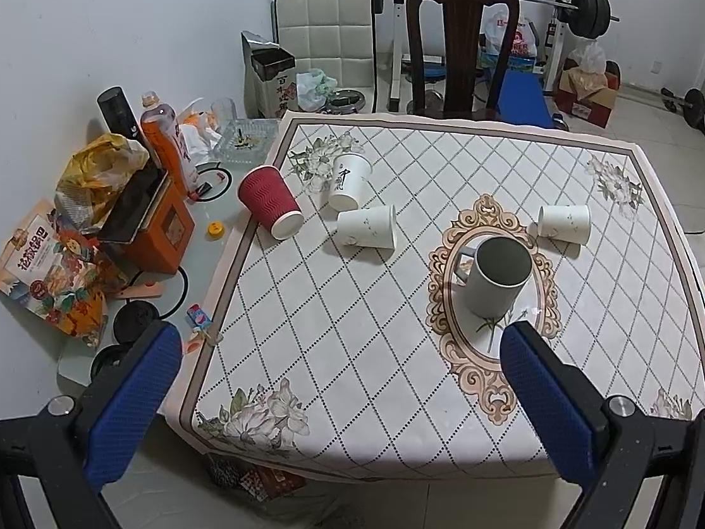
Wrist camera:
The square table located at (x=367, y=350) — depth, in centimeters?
Approximately 52.5 centimeters
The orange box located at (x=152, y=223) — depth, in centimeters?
Approximately 56.4 centimeters
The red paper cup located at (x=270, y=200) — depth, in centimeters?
Approximately 64.4 centimeters
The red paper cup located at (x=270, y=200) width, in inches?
Approximately 3.1 inches
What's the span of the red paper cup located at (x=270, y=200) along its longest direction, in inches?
Approximately 5.2 inches
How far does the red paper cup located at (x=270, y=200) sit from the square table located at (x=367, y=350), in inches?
Approximately 11.4 inches
